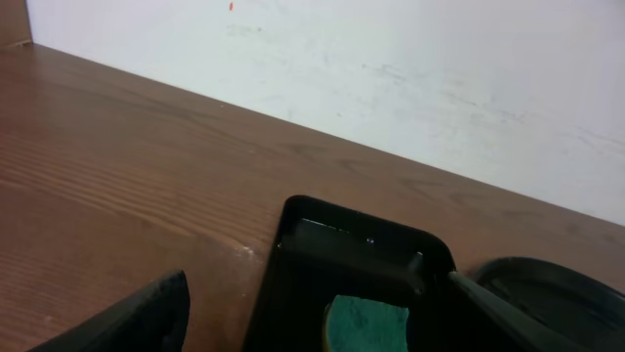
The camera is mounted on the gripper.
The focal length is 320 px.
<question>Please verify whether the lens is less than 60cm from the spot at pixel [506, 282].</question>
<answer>Yes.</answer>
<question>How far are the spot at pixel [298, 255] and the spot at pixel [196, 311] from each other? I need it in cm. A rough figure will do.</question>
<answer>Approximately 11cm.</answer>
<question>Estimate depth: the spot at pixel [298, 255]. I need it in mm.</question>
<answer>Approximately 325mm.</answer>
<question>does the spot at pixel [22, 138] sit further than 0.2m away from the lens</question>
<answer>Yes.</answer>
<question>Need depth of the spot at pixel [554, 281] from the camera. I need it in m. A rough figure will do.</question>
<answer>Approximately 0.41m.</answer>
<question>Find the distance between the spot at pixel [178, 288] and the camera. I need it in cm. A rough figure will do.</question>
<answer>Approximately 9cm.</answer>
